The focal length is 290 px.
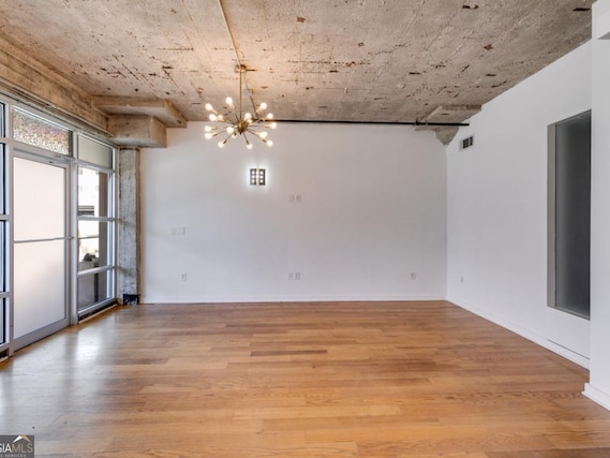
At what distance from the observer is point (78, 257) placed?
4087 millimetres

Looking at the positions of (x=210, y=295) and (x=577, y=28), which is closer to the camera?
(x=577, y=28)

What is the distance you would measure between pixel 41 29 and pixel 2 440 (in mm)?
3237

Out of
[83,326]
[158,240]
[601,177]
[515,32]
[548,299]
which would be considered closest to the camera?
[601,177]

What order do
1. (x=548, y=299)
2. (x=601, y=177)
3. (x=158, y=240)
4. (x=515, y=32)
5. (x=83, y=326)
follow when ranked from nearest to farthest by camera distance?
1. (x=601, y=177)
2. (x=515, y=32)
3. (x=548, y=299)
4. (x=83, y=326)
5. (x=158, y=240)

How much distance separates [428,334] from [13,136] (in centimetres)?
512

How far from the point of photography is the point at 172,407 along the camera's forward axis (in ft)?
7.23

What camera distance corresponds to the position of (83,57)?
3.09m

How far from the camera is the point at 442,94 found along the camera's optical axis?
13.0ft

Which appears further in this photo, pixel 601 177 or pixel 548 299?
pixel 548 299

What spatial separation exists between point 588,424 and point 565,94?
119 inches

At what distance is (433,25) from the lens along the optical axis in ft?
8.29

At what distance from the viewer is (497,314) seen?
3.97 metres

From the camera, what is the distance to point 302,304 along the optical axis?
4.99 m

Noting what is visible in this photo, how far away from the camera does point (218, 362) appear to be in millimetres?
2916

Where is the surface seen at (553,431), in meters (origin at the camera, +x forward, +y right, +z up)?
(1.94, 1.66, -1.35)

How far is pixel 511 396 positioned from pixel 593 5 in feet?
10.0

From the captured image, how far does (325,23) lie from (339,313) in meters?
3.65

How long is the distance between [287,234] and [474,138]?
10.9ft

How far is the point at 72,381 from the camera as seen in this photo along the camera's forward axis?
102 inches

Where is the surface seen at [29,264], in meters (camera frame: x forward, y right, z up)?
(3.38, -3.13, -0.40)

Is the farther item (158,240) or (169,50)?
(158,240)

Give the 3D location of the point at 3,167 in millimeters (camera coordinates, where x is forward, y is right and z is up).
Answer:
(2986, -3021, 613)
